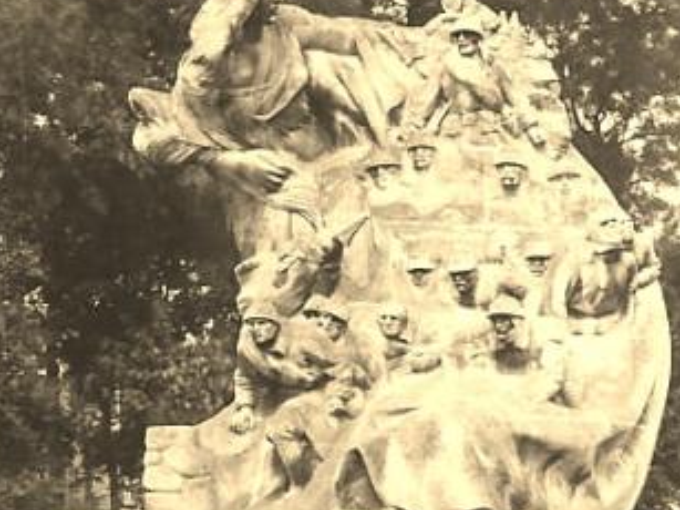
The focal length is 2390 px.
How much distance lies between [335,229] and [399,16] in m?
16.3

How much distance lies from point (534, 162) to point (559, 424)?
279cm

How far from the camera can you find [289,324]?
20.9m

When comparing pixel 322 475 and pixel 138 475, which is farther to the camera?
pixel 138 475

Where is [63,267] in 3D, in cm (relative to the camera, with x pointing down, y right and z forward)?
(19, -425, 3658)

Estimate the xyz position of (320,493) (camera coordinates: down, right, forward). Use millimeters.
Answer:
(1997, -168, 20123)

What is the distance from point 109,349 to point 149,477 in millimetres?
14224

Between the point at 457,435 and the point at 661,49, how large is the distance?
2096 cm

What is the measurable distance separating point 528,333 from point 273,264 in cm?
232

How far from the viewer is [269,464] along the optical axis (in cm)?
2059

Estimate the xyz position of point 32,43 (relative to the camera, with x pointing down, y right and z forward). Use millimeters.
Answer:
(-3092, -4491, 34688)

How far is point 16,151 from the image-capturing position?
35.4 meters

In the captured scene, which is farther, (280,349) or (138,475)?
(138,475)

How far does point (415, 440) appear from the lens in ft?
64.2

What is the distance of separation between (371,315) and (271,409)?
1195 millimetres

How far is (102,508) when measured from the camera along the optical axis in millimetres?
41696

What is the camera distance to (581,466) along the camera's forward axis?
807 inches

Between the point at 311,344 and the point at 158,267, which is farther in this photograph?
the point at 158,267

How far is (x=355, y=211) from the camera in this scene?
21.8 meters

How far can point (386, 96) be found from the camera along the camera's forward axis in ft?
72.8

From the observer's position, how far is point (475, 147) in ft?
72.0
